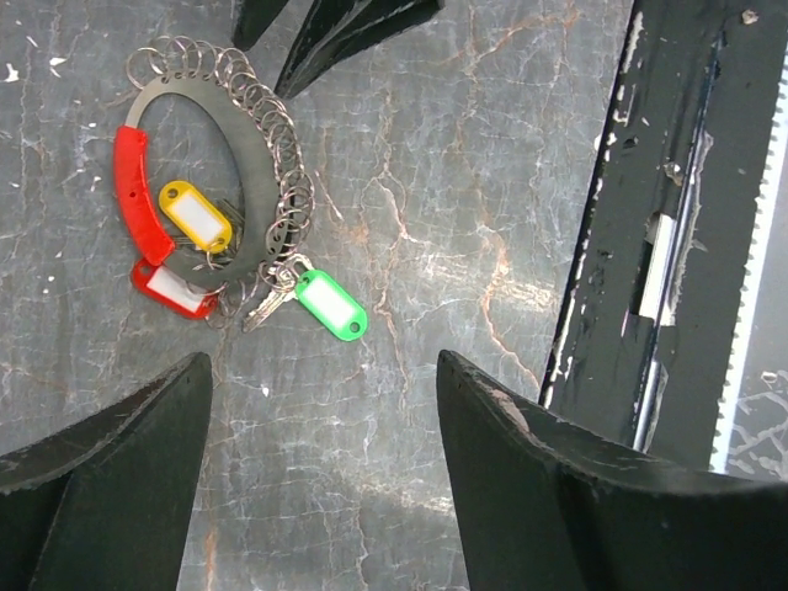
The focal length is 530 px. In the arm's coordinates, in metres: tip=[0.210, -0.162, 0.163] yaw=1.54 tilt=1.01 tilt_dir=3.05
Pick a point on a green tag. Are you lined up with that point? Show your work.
Green tag: pixel (321, 294)
Spot straight below the gripper: (297, 362)
Offset right in the image: about 0.014 m
Offset up in the image: about 0.038 m
Image right, in the arm's axes = (cos(yaw), sin(yaw)) = (cos(1.54), sin(1.54)) = (0.031, 1.000)
Image up, in the arm's axes = (-sin(yaw), cos(yaw)) = (-1.000, 0.031)
Move = offset right * image right + offset up * image up = 0.014 * (0.031, 1.000) + 0.038 * (-1.000, 0.031) = (-0.038, 0.015) m
Goal = tip + move = (0.210, -0.162) + (-0.038, 0.015) = (0.172, -0.147) m
Length of the move = sqrt((-0.038)^2 + 0.015^2) = 0.041 m
Lined up (within 0.02 m)? 0.041 >= 0.02, so no
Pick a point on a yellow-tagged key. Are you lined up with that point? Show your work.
Yellow-tagged key: pixel (202, 222)
Spot straight below the gripper: (297, 362)
Offset right in the image: about -0.053 m
Offset up in the image: about 0.077 m
Image right, in the arm's axes = (cos(yaw), sin(yaw)) = (cos(1.54), sin(1.54)) = (0.031, 1.000)
Image up, in the arm's axes = (-sin(yaw), cos(yaw)) = (-1.000, 0.031)
Move = offset right * image right + offset up * image up = -0.053 * (0.031, 1.000) + 0.077 * (-1.000, 0.031) = (-0.079, -0.051) m
Goal = tip + move = (0.210, -0.162) + (-0.079, -0.051) = (0.131, -0.213) m
Length of the move = sqrt((-0.079)^2 + (-0.051)^2) = 0.094 m
Lined up (within 0.02 m)? 0.094 >= 0.02, so no
